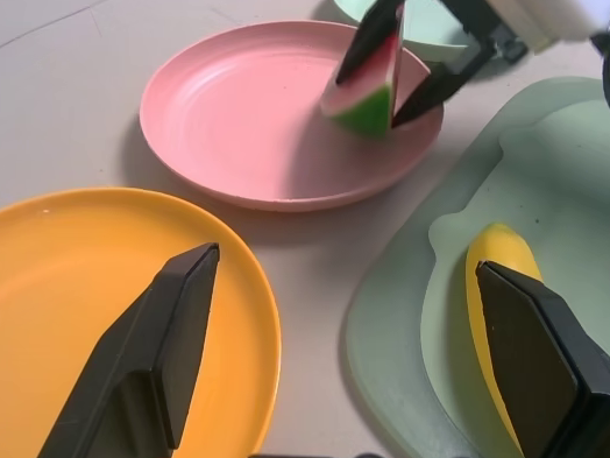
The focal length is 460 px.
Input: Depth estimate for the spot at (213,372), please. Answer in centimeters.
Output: Around 21 cm
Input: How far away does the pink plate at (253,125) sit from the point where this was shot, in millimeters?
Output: Around 327 mm
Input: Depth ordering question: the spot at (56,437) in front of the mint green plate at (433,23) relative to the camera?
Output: Yes
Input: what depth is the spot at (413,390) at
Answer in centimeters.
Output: Around 21 cm
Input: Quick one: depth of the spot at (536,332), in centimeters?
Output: Around 9 cm
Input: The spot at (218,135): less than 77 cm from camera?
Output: Yes
